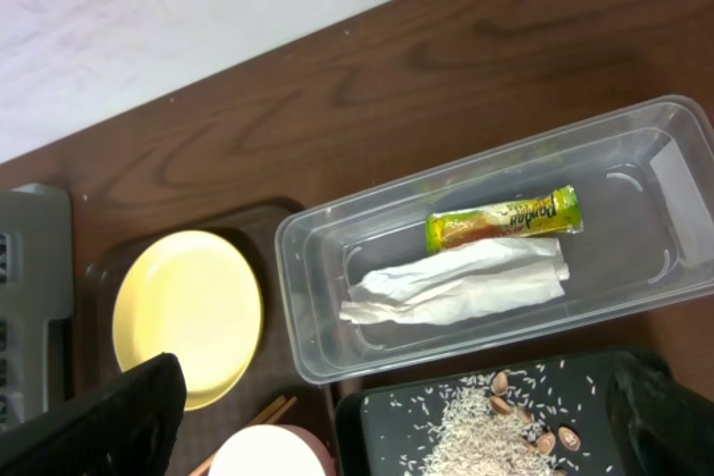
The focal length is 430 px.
Is the yellow-green wrapper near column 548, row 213 leftward or rightward of the gripper? Tell me briefly.
Hmm, right.
If you want to line up with the white napkin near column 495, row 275, is it a left or a right move? Tell me briefly.
Pretty sure it's right.
Which is nearer the gripper: the chopstick near column 280, row 405, or the yellow plate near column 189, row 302? Tell me briefly.
It's the chopstick.
